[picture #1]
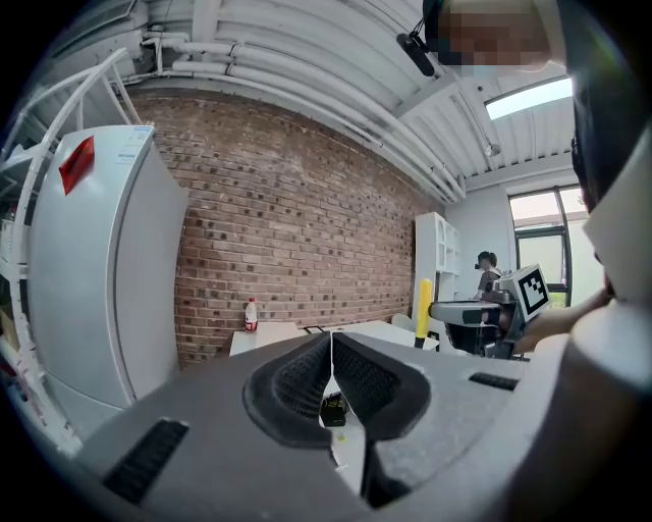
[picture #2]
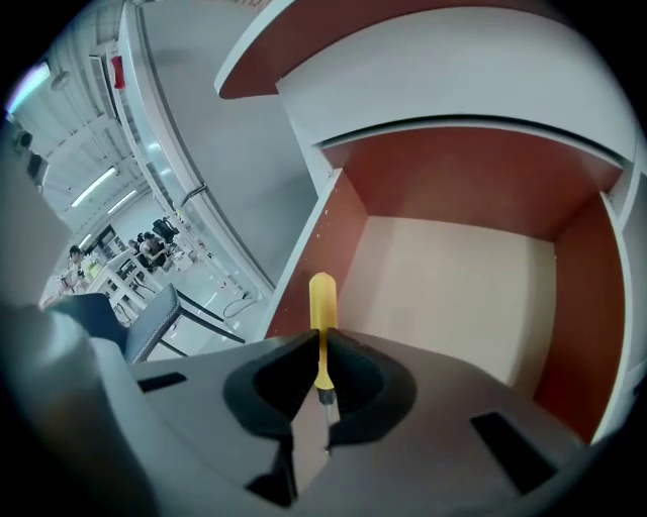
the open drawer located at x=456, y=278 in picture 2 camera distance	151 millimetres
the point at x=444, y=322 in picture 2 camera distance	142 millimetres
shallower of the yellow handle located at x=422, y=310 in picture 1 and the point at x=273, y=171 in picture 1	the yellow handle located at x=422, y=310 in picture 1
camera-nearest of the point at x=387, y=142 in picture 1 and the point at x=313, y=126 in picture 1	the point at x=313, y=126 in picture 1
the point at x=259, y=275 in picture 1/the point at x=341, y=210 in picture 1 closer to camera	the point at x=259, y=275 in picture 1
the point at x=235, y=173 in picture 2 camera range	397 millimetres
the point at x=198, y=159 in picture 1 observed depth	717 millimetres
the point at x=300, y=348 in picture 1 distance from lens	84 millimetres
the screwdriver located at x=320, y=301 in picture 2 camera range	120 millimetres
